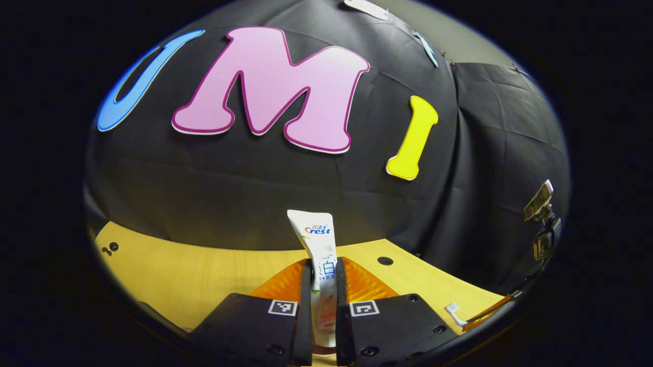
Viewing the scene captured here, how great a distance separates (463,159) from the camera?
22.06 inches

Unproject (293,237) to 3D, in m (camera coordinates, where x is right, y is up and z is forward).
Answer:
(-0.084, -0.145, 0.387)

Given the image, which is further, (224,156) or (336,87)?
(336,87)

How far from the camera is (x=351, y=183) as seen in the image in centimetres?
39.5

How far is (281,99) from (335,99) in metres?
0.116

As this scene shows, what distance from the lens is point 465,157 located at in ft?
1.833

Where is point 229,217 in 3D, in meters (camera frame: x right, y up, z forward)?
(-0.210, -0.074, 0.301)

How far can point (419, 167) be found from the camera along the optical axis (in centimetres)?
49.7

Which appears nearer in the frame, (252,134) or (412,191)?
(252,134)

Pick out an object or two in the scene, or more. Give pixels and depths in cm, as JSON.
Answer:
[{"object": "white toothpaste tube", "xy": [317, 239], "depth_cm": 12.6}]

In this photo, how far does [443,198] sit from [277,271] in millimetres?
738

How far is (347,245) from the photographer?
0.486 metres

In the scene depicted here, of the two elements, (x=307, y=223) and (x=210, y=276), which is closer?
(x=307, y=223)

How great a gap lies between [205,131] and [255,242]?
0.995ft

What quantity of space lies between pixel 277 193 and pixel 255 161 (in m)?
0.087

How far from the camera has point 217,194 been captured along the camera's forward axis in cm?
27.3

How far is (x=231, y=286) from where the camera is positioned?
0.746 ft

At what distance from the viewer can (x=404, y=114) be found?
1.314 feet
